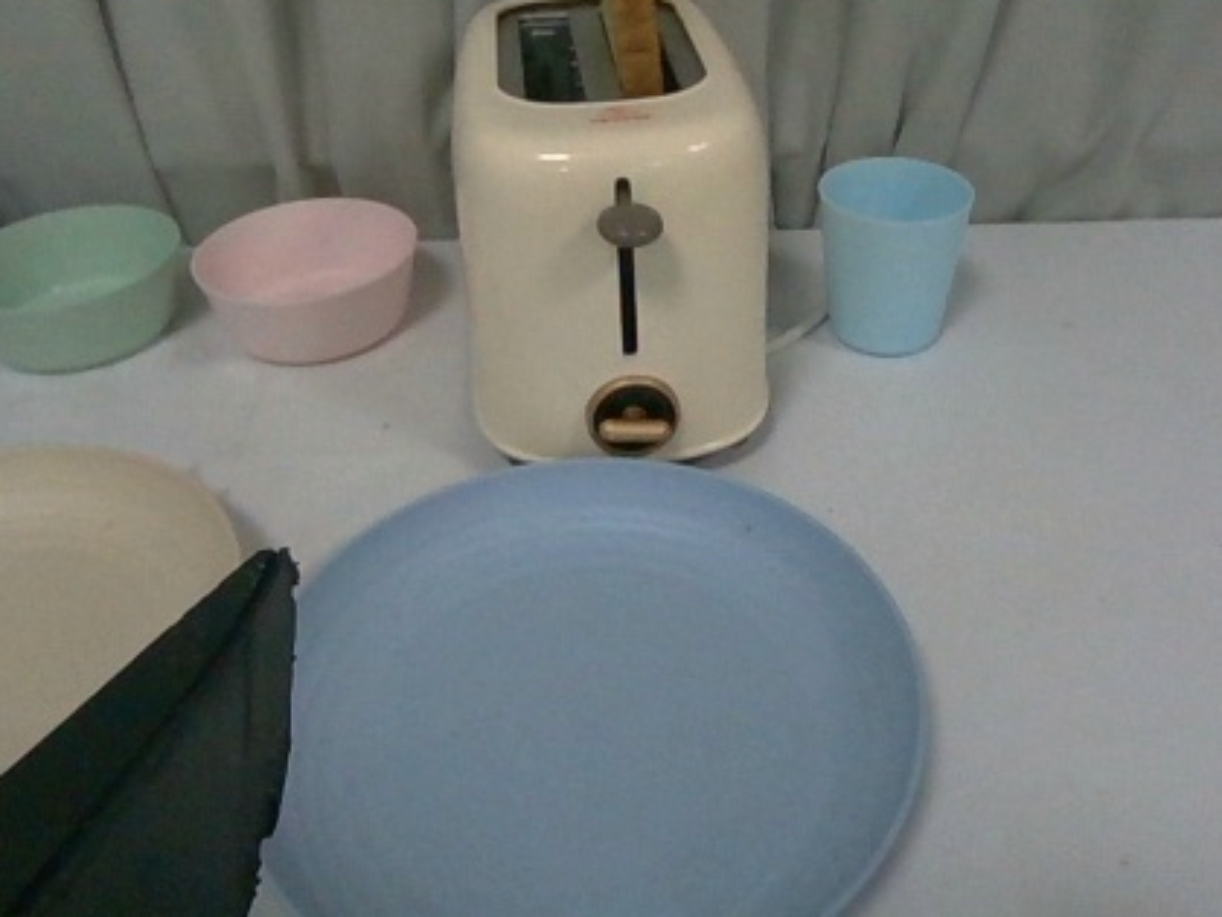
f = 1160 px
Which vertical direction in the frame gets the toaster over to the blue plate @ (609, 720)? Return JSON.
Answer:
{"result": "down"}
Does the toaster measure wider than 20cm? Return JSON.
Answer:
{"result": false}
